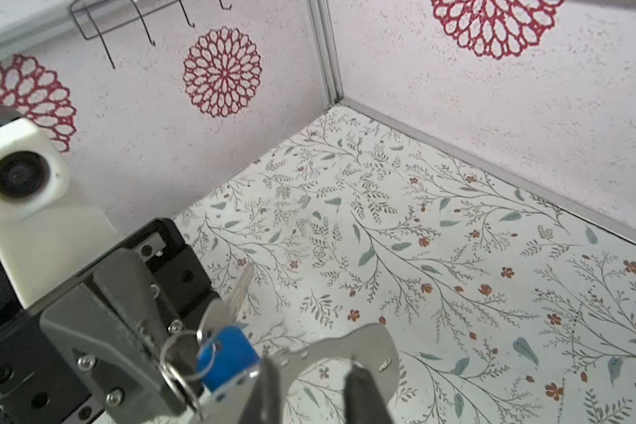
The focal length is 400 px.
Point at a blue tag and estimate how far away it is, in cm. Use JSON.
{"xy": [228, 355], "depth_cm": 14.9}
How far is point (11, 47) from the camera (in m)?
0.565
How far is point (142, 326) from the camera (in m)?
0.158
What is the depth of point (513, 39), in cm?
57.6
